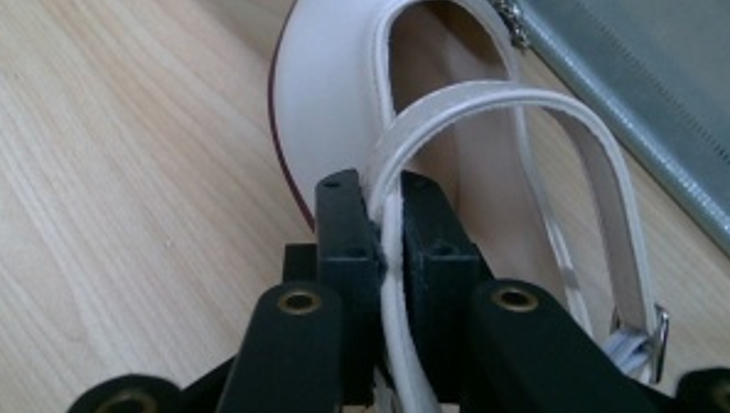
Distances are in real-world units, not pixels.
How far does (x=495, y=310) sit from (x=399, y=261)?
2.1 cm

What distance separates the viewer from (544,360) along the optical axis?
6.3cm

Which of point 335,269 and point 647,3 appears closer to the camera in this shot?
point 335,269

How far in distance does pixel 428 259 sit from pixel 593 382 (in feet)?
0.089

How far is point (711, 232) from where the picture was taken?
0.196 m

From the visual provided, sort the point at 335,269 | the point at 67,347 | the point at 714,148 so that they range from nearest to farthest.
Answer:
the point at 335,269 → the point at 67,347 → the point at 714,148

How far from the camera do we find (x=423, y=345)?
82 millimetres

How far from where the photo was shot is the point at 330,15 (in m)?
0.148

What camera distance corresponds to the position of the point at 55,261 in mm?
166

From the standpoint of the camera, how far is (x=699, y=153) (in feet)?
0.659

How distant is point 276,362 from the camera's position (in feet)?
0.200

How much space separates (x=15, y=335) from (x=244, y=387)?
143mm

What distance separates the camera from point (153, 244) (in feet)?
0.562

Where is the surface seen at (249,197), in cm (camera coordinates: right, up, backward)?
(-3.9, 0.3, -17.8)

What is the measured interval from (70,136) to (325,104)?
3.69 inches

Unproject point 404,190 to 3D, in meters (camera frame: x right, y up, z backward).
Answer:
(0.007, 0.003, -0.102)

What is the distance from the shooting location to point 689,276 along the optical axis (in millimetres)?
196

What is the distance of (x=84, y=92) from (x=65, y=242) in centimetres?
5.2

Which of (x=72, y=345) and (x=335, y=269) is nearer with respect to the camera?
(x=335, y=269)

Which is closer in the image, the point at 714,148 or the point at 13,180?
the point at 13,180

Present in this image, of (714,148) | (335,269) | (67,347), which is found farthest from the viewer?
(714,148)

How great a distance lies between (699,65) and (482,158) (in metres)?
0.098

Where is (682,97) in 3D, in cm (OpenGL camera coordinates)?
(11.9, 4.1, -20.6)
